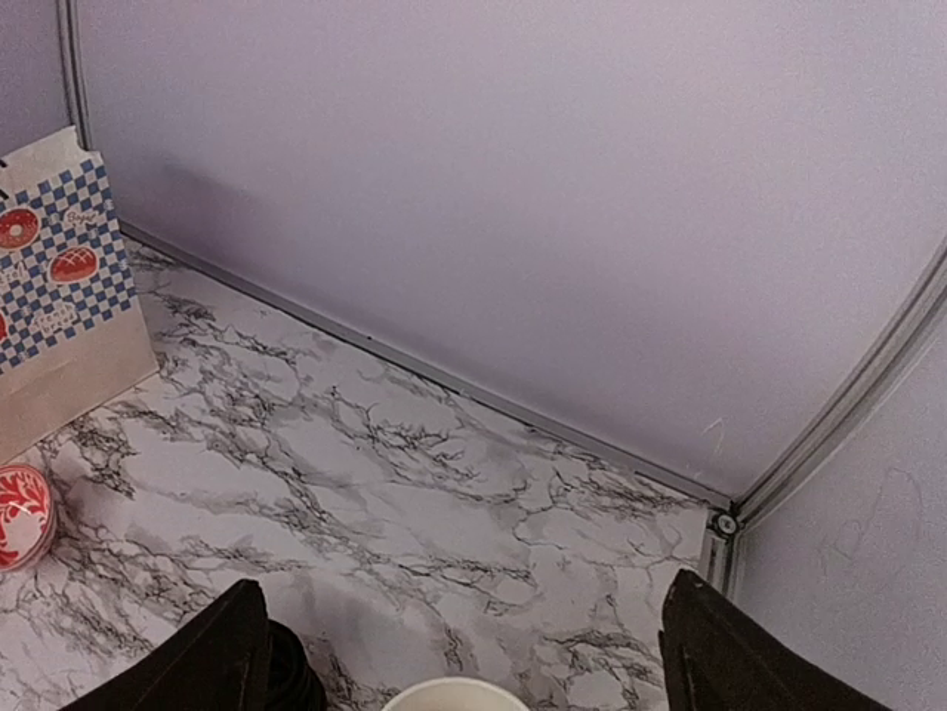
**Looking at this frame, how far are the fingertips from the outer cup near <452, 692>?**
0.164 metres.

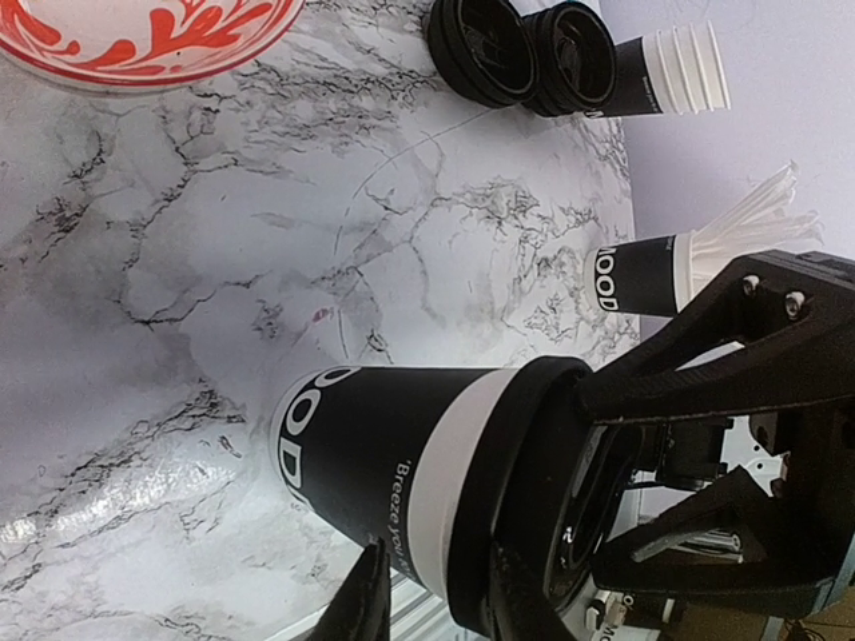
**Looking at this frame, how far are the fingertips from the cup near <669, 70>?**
0.417 metres.

